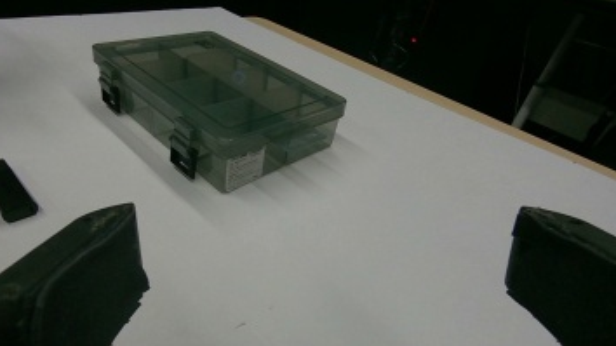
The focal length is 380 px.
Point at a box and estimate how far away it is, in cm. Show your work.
Position in the image: (213, 94)
Opposite edges: (92, 50), (305, 157)
Span in the image = √((305 - 92)² + (157 - 50)²) = 238 px
Real span ≈ 21.1 cm
Distance = focal length × real span / span in the image = 380 × 21.1 / 238 = 33.7 cm
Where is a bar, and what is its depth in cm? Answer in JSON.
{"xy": [6, 190], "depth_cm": 23.2}
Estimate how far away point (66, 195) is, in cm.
24.9
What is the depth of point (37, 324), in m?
0.05
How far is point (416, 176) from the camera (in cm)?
33.1
